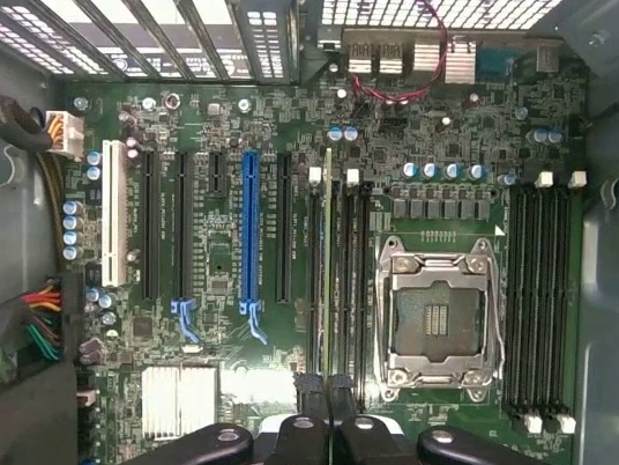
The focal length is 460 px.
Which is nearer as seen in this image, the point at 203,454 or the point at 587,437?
the point at 203,454

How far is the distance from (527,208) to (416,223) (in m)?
0.069

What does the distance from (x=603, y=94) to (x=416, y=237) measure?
13.8cm

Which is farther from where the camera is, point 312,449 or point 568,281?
point 568,281

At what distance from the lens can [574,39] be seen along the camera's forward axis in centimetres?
23.2

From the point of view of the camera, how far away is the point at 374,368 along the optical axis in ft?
0.927

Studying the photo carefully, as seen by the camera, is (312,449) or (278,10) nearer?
(312,449)

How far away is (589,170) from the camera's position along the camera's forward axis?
28.3 centimetres

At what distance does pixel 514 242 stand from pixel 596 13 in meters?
0.129

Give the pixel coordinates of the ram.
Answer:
(327,288)

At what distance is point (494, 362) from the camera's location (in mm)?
283

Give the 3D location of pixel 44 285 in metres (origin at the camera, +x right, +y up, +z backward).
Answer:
(-0.149, -0.030, -0.252)

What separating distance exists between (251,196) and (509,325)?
17.9 cm

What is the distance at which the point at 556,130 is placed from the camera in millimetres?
286

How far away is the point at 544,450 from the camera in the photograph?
0.287 metres

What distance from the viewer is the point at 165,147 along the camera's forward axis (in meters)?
0.281

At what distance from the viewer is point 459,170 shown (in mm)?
277

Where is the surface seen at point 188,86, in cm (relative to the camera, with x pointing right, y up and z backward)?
(-7.4, 9.0, -28.1)
